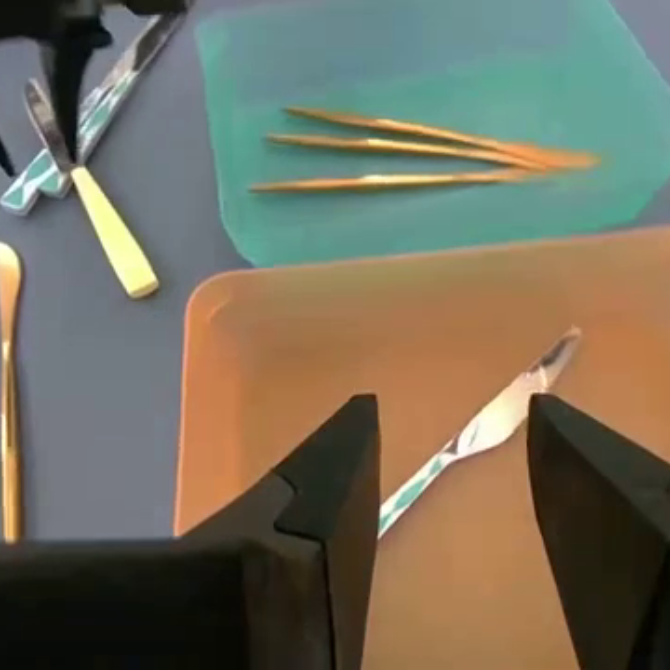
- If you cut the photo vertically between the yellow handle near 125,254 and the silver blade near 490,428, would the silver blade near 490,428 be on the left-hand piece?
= no
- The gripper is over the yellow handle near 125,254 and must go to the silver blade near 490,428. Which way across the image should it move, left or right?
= right
